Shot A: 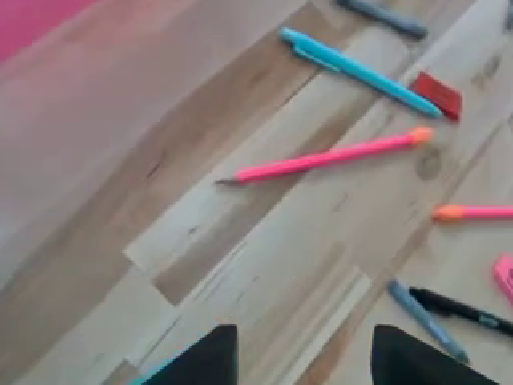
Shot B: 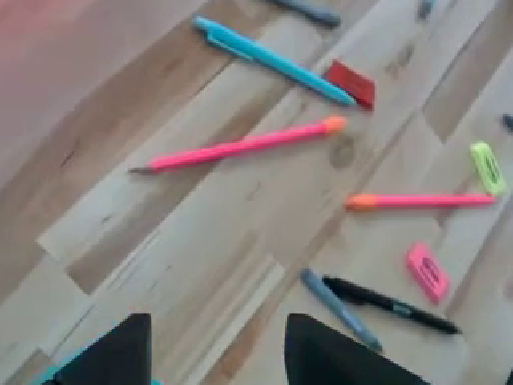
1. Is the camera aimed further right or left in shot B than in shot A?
right
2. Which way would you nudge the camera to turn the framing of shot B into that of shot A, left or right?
left
